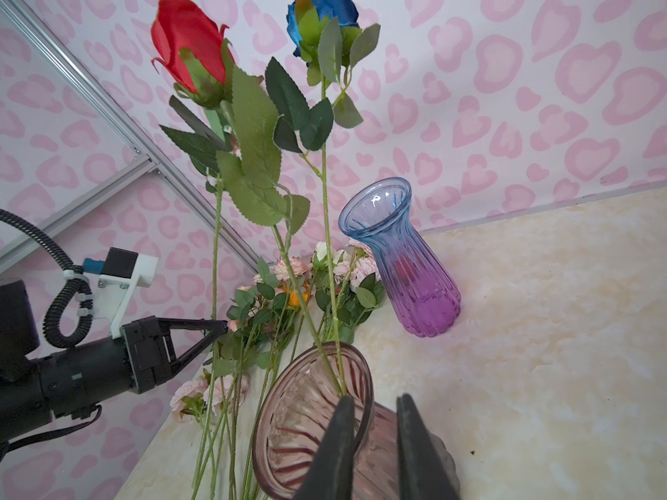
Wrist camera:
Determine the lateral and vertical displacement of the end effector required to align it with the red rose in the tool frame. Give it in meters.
Left by 0.123 meters; up by 0.128 meters.
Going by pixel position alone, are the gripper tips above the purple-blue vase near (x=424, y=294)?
No.
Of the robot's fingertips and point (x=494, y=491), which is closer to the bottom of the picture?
Point (x=494, y=491).
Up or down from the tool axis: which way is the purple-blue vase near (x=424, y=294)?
Down.
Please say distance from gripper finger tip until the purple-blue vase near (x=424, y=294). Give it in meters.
0.295 meters.
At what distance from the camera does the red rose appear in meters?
0.184 meters.
